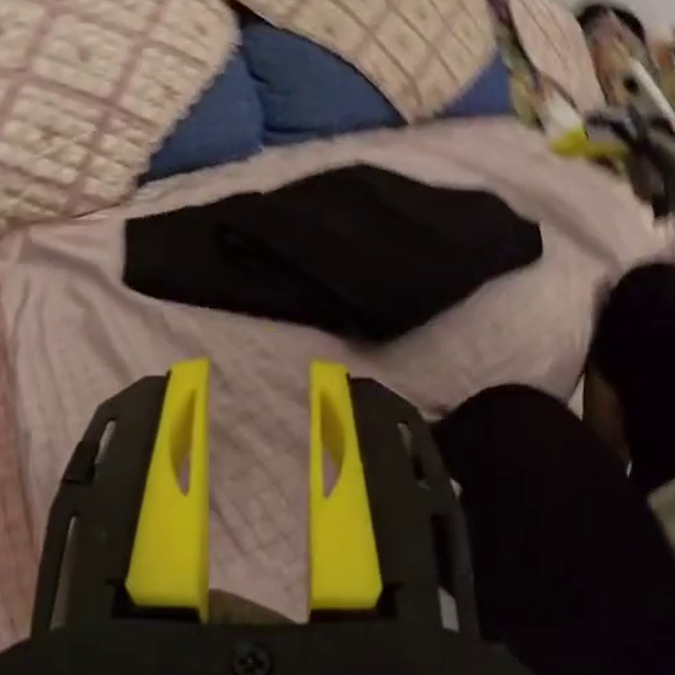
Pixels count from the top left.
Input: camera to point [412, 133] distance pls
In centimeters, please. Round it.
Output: 146 centimeters
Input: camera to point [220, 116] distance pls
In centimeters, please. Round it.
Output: 102 centimeters
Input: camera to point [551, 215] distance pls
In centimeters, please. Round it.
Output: 108 centimeters
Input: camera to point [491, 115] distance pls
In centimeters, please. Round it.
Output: 188 centimeters
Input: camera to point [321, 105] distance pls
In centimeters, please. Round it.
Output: 124 centimeters
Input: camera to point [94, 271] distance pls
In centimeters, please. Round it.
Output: 67 centimeters
